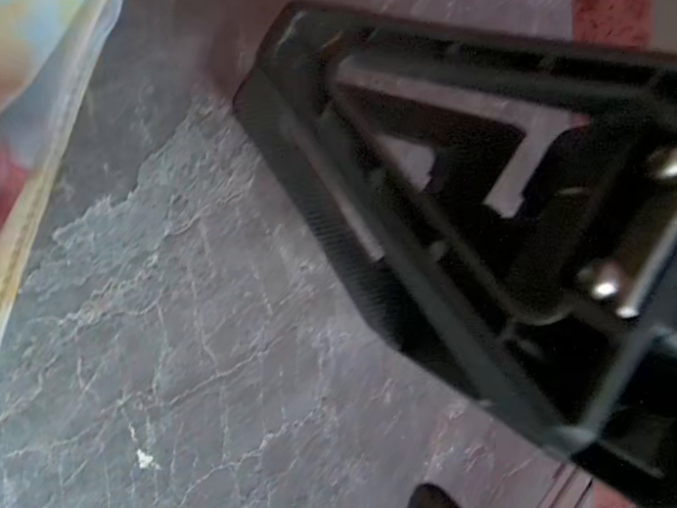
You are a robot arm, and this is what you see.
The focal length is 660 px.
(1) What distance is the point at (175,92) from the camera at? Give it in centimetres.
Solution: About 18.5 centimeters
(2) Range to the point at (229,212)? Give it in centimetres.
Solution: About 21.5 centimeters
(3) Determine whether the point at (248,375) is positioned farther from the camera than the point at (334,142).
Solution: Yes
